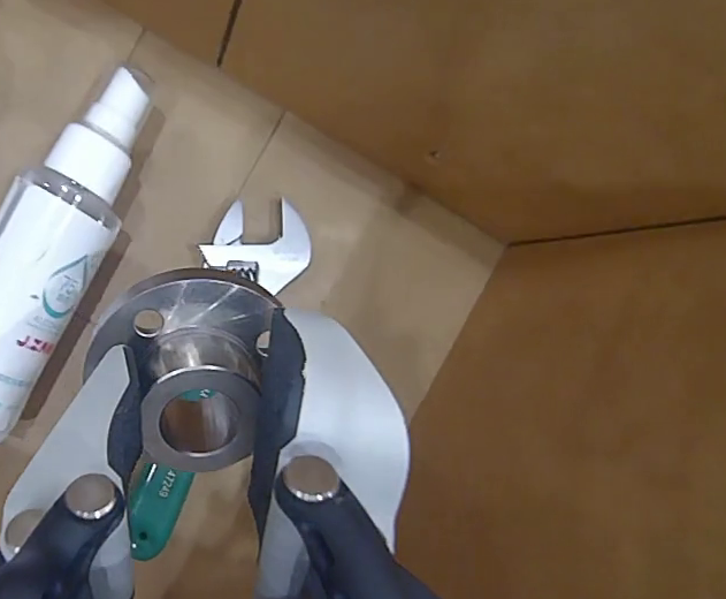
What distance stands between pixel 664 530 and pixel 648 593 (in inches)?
0.58

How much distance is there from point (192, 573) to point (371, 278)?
0.15 m

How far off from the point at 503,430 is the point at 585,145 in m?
0.09

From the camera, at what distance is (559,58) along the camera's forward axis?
144 mm

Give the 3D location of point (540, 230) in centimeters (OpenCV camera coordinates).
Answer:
(6.4, -2.5, 23.4)

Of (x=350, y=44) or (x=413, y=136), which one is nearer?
(x=350, y=44)

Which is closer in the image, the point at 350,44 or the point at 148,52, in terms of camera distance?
the point at 350,44

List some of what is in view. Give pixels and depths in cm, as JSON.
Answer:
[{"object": "metal flanged fitting", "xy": [196, 397], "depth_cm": 11.7}, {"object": "adjustable wrench", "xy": [282, 258], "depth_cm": 21.7}, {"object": "white spray bottle", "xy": [32, 281], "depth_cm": 16.0}, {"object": "cardboard walls", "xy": [527, 61], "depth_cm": 15.0}]

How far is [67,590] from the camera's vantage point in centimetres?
6.5

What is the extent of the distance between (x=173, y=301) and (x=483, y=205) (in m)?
0.15

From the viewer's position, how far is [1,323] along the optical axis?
15.6 centimetres

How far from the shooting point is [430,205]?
248 mm

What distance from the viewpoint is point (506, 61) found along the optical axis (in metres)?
0.15

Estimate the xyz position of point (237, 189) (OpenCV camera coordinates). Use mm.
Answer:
(-51, -43, 219)

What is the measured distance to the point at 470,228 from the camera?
0.26 m

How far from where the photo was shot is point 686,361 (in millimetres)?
160

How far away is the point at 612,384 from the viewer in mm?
176

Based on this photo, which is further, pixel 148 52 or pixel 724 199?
pixel 148 52
